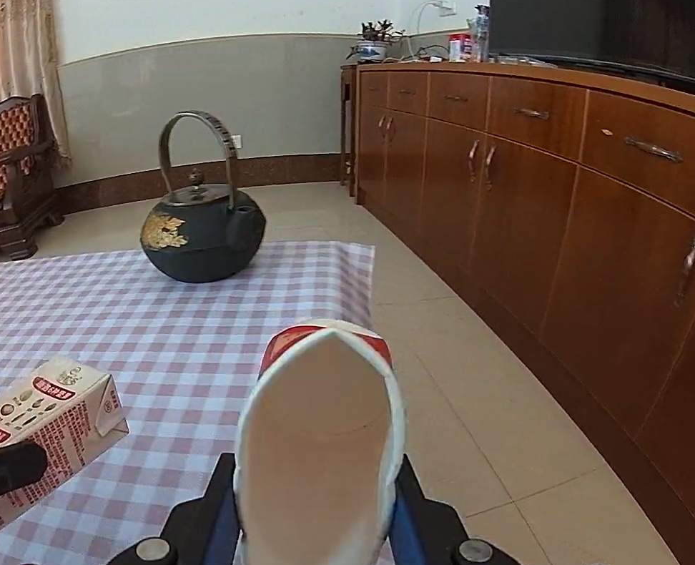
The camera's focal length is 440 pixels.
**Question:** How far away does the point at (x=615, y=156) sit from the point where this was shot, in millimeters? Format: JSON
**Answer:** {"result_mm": 739}

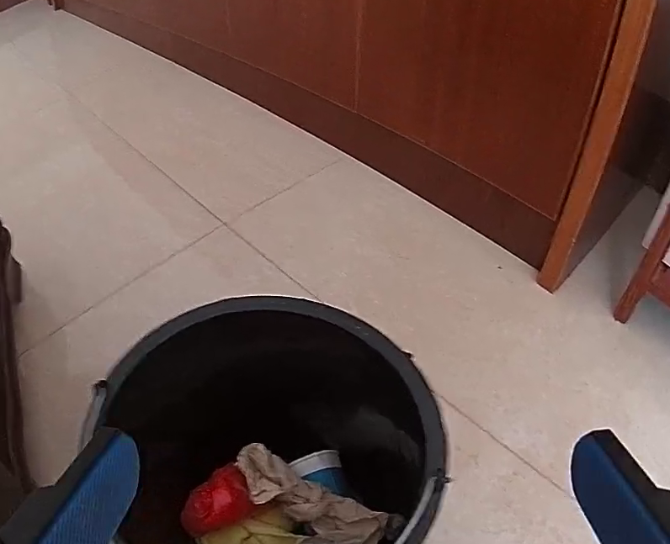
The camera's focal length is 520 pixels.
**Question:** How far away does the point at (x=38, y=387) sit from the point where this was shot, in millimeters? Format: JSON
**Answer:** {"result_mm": 607}

